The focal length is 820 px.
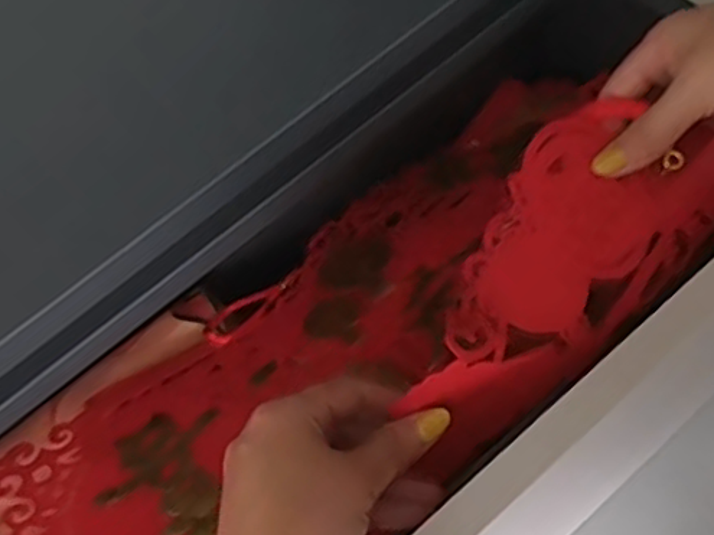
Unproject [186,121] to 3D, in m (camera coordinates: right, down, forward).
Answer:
(-0.165, -0.141, 0.796)

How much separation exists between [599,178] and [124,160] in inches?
21.14

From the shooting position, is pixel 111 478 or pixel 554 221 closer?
pixel 554 221

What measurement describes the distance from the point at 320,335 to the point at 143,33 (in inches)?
16.65

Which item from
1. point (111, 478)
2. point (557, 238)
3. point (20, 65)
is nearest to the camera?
point (557, 238)

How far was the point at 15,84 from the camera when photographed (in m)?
0.751

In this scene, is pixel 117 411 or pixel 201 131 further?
pixel 201 131

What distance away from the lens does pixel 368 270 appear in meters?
0.511

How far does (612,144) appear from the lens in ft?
1.250

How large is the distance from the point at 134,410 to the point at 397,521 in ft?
0.582

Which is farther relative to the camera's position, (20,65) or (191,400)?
(20,65)

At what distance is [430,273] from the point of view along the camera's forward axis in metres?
0.506

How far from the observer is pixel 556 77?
1.906 ft

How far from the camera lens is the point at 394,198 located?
543 millimetres

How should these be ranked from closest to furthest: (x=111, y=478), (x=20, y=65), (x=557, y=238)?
(x=557, y=238) < (x=111, y=478) < (x=20, y=65)

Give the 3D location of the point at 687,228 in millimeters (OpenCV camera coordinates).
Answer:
(159, -19, 390)

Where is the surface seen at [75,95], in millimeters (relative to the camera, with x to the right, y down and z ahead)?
(-263, -160, 772)

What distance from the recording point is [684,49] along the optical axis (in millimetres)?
369

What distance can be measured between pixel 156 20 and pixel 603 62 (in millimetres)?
419

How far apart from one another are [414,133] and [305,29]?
22.1 centimetres

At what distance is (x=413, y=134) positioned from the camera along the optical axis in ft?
2.039

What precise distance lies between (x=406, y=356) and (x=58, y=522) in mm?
199

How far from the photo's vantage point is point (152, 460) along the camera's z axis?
436 mm
